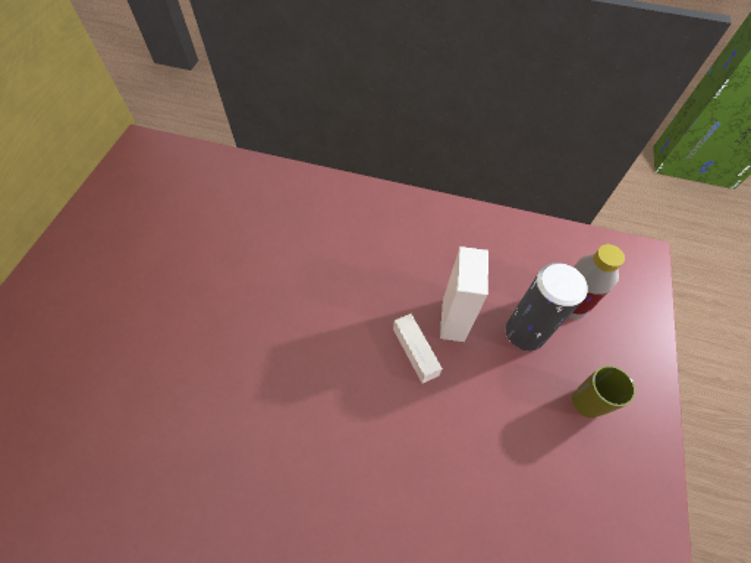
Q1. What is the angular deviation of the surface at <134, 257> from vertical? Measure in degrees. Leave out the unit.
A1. 90

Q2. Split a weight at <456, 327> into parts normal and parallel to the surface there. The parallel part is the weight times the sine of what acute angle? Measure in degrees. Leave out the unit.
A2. 90

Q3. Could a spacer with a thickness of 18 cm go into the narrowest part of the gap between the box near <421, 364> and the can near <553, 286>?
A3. no

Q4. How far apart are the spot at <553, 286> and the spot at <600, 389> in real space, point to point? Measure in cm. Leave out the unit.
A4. 17

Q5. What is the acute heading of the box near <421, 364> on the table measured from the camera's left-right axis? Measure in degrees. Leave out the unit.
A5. 65

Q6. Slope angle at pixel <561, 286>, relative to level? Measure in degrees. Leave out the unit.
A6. 0

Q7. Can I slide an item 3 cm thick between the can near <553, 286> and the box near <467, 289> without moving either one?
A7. yes

